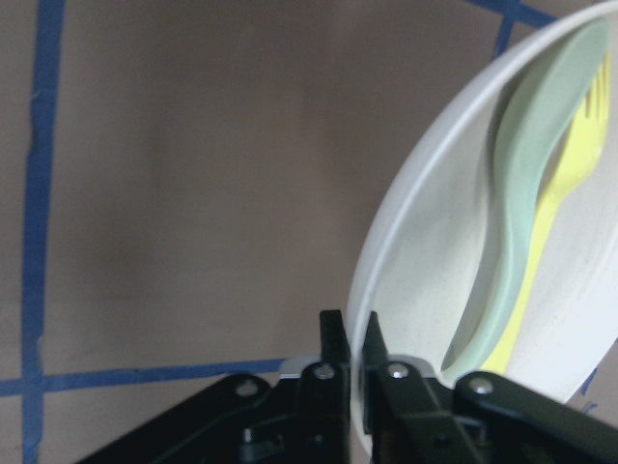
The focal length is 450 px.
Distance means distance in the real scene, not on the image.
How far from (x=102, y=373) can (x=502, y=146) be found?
0.758 feet

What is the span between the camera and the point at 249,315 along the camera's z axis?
0.27 meters

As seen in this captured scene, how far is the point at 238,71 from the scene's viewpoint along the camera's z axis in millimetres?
223

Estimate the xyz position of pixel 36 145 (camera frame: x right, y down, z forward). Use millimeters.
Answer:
(-125, -38, 200)

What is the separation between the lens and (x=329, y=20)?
0.23 meters

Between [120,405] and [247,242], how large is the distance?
0.12 m

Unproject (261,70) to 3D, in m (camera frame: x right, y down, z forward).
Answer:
(-0.028, -0.081, 0.227)

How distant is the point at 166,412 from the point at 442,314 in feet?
0.44

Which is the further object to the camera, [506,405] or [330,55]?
[330,55]

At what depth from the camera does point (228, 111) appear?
227 millimetres

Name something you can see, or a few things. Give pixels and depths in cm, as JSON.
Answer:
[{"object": "plate", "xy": [414, 291], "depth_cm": 18.6}, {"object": "fork", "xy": [573, 166], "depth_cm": 18.1}]

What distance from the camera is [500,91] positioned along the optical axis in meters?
0.16

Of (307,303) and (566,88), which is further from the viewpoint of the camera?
(307,303)

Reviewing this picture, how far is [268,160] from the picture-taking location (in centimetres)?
24.4

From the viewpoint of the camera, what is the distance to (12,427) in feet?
0.78

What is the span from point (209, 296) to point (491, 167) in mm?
164

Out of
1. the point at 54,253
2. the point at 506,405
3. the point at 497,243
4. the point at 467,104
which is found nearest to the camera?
the point at 506,405

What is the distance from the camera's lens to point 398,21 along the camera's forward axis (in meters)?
0.25
